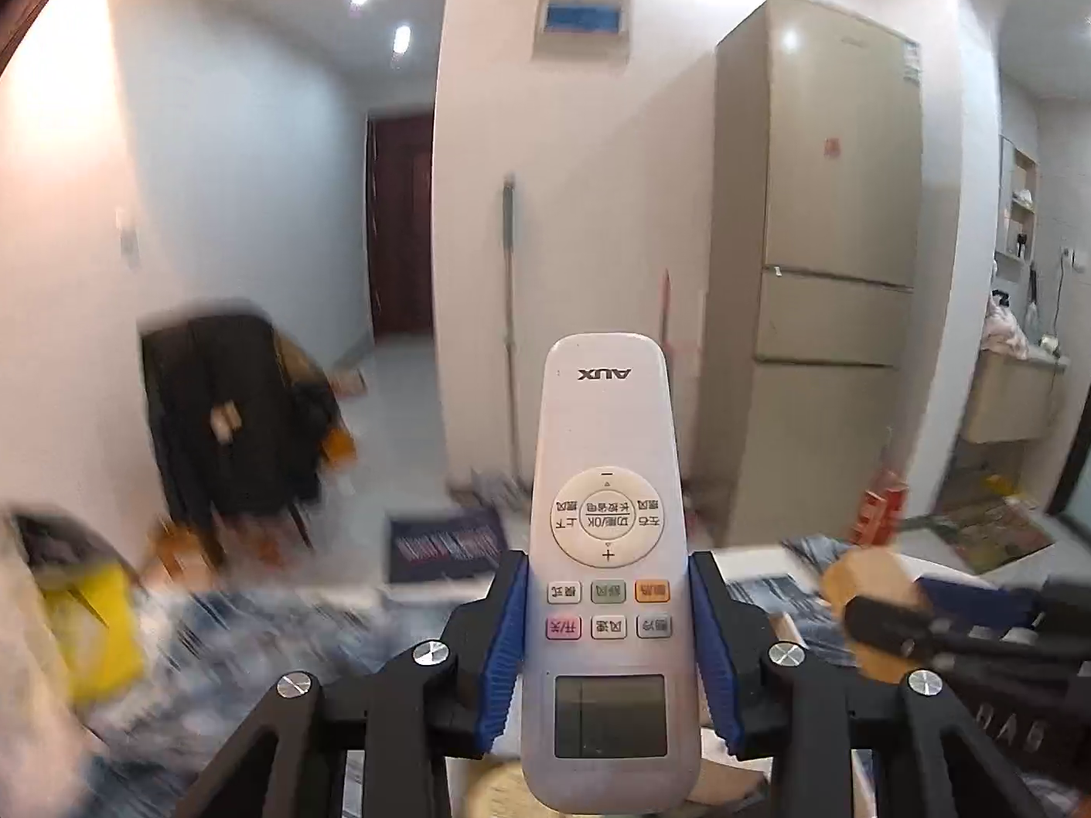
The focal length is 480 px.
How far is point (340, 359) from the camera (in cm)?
332.2
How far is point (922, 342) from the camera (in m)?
1.43
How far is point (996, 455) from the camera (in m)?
2.12
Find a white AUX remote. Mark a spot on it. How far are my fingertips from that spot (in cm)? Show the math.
Where the fingertips would meet: pixel (607, 564), depth: about 13.1 cm
White AUX remote: pixel (610, 695), depth: about 9.5 cm
Ahead = object depth - fingertip depth = 9.5 - 13.1 = -3.6 cm
Right of the fingertips: about 0.1 cm
Down from the fingertips: about 2.2 cm
Straight-line distance = sqrt(ahead^2 + right^2 + down^2) = sqrt((-3.6)^2 + 0.1^2 + 2.2^2) = 4.2 cm
